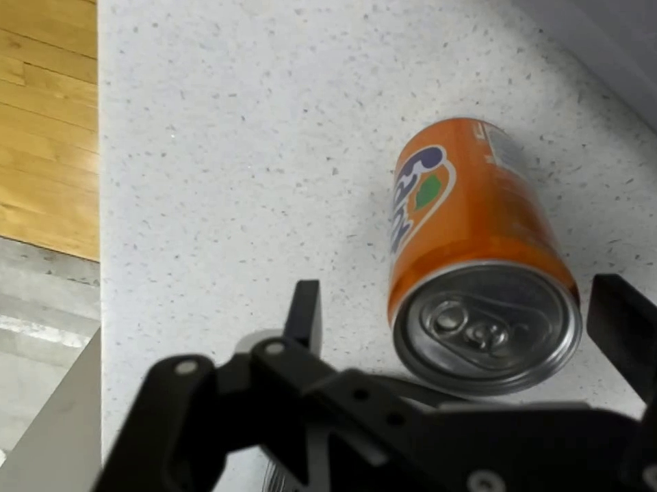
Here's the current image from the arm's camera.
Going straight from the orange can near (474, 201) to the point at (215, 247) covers 16.0 centimeters.
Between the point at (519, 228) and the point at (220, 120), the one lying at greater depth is the point at (220, 120).
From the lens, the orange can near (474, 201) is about 15.0 centimeters away.
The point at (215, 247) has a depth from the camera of 27.0 centimeters.
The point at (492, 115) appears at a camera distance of 20.9 centimeters.
